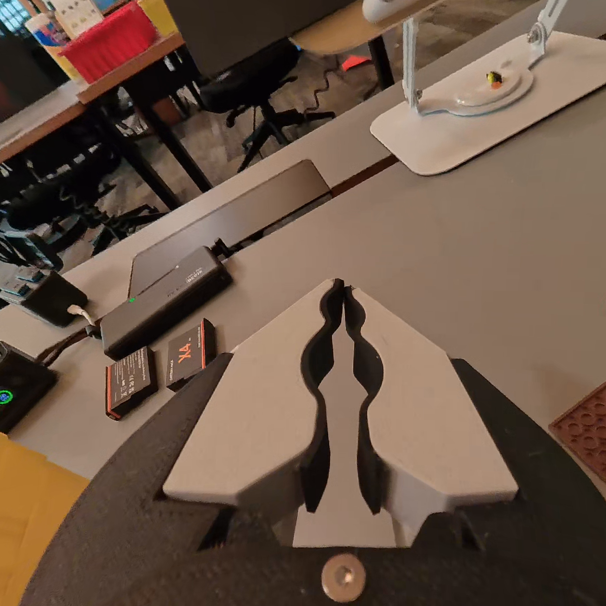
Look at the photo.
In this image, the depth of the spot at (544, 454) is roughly 6 cm.
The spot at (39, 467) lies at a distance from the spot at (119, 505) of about 22 cm.
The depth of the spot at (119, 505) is 7 cm.
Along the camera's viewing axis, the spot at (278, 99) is 308 cm out.
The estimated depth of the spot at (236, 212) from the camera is 47 cm.
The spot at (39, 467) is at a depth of 24 cm.
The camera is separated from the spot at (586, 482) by 6 cm.
